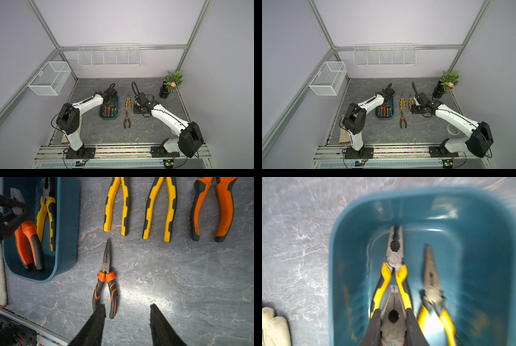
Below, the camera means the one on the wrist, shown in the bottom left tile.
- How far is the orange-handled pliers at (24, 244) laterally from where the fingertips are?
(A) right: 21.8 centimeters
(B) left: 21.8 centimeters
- B
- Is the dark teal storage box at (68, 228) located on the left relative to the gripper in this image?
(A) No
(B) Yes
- B
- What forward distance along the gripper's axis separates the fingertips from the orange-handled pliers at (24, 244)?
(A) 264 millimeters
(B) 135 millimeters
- B
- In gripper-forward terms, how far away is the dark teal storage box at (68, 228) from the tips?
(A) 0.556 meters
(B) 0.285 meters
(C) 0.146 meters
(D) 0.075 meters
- C
